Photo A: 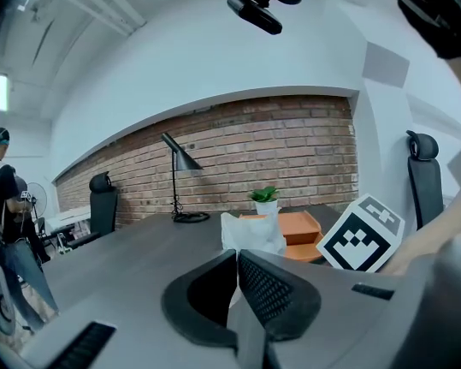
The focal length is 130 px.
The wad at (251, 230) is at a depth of 124 millimeters.
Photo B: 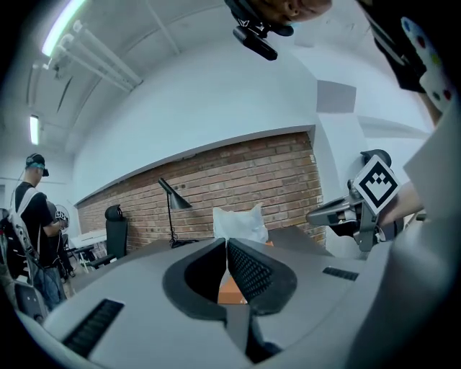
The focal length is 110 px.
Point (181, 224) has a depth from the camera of 872 millimeters.
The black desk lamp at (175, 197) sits 713 millimeters from the camera.
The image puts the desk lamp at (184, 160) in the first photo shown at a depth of 690 millimeters.
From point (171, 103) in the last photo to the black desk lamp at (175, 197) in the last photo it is 844 millimeters.
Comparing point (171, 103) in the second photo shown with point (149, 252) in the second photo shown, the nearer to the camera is point (149, 252) in the second photo shown.
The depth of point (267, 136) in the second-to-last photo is 734 millimeters.
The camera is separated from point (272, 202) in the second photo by 756 millimeters.
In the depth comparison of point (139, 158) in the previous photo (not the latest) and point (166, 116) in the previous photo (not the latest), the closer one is point (166, 116) in the previous photo (not the latest).
